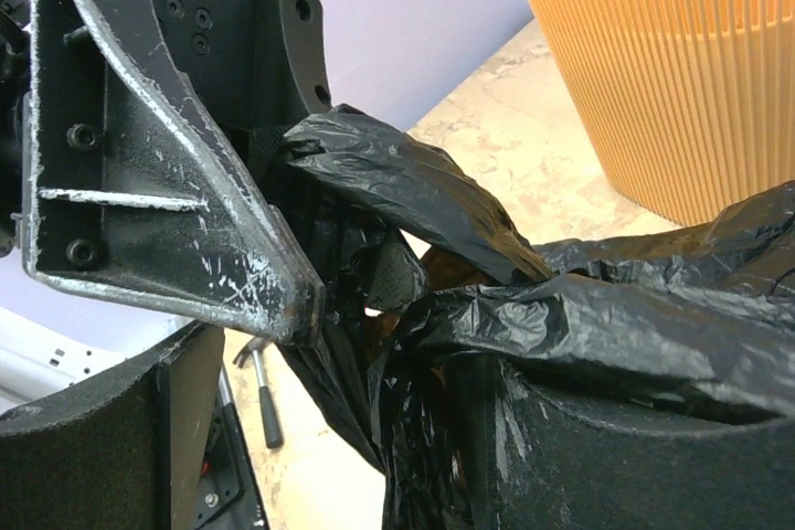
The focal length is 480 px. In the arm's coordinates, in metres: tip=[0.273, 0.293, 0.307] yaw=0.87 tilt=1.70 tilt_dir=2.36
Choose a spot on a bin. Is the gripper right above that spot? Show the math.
Bin: pixel (676, 65)
Spot straight below the gripper: (329, 356)
Error right in the image: about 0.189 m
Error up in the image: about 0.193 m
Image right, in the arm's axes = (cos(yaw), sin(yaw)) = (cos(0.87), sin(0.87)) = (0.645, 0.764)
Image up, in the arm's axes = (-sin(yaw), cos(yaw)) = (-0.764, 0.645)
Move = error right * image right + error up * image up = 0.189 * (0.645, 0.764) + 0.193 * (-0.764, 0.645) = (-0.026, 0.269) m
Target = tip + move = (0.273, 0.293) + (-0.026, 0.269) = (0.247, 0.562) m
Distance to move = sqrt((-0.026)^2 + 0.269^2) = 0.270 m
Lined up (within 0.02 m)? 0.270 >= 0.02, so no
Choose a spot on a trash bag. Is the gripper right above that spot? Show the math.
Trash bag: pixel (510, 308)
Spot straight below the gripper: (329, 356)
Error right in the image: about 0.056 m
Error up in the image: about -0.030 m, after correcting for the viewing angle (in raw pixels, the point is above the landing spot)
Image right, in the arm's axes = (cos(yaw), sin(yaw)) = (cos(0.87), sin(0.87)) = (0.645, 0.764)
Image up, in the arm's axes = (-sin(yaw), cos(yaw)) = (-0.764, 0.645)
Move = error right * image right + error up * image up = 0.056 * (0.645, 0.764) + (-0.030) * (-0.764, 0.645) = (0.059, 0.023) m
Target = tip + move = (0.273, 0.293) + (0.059, 0.023) = (0.332, 0.316) m
Distance to move = sqrt(0.059^2 + 0.023^2) = 0.063 m
Lined up (within 0.02 m)? 0.063 >= 0.02, so no
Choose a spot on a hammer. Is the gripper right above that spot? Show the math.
Hammer: pixel (269, 419)
Spot straight below the gripper: (329, 356)
Error right in the image: about -0.258 m
Error up in the image: about 0.225 m, after correcting for the viewing angle (in raw pixels, the point is below the landing spot)
Image right, in the arm's axes = (cos(yaw), sin(yaw)) = (cos(0.87), sin(0.87)) = (0.645, 0.764)
Image up, in the arm's axes = (-sin(yaw), cos(yaw)) = (-0.764, 0.645)
Move = error right * image right + error up * image up = -0.258 * (0.645, 0.764) + 0.225 * (-0.764, 0.645) = (-0.338, -0.052) m
Target = tip + move = (0.273, 0.293) + (-0.338, -0.052) = (-0.065, 0.241) m
Distance to move = sqrt((-0.338)^2 + (-0.052)^2) = 0.342 m
Lined up (within 0.02 m)? 0.342 >= 0.02, so no
